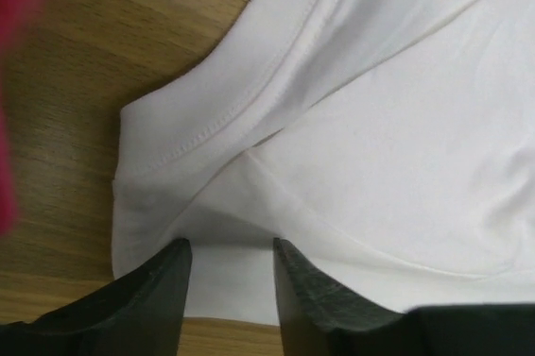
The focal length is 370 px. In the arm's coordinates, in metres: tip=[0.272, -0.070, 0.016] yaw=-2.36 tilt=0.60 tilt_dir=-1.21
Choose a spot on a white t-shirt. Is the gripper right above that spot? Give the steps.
White t-shirt: pixel (360, 125)
Going straight down, the gripper lands at: (227, 240)
Error right in the image ≈ 0.057 m
Error up in the image ≈ 0.045 m
Image right, in the arm's axes = (cos(yaw), sin(yaw)) = (cos(-2.36), sin(-2.36)) = (-0.710, -0.704)
Image up, in the arm's axes = (-sin(yaw), cos(yaw)) = (0.704, -0.710)
Move = error right * image right + error up * image up = 0.057 * (-0.710, -0.704) + 0.045 * (0.704, -0.710) = (-0.009, -0.072) m
Target = tip + move = (0.272, -0.070) + (-0.009, -0.072) = (0.263, -0.142) m
Distance to move = sqrt((-0.009)^2 + (-0.072)^2) = 0.073 m
Lined up (within 0.02 m)? 0.073 >= 0.02, so no
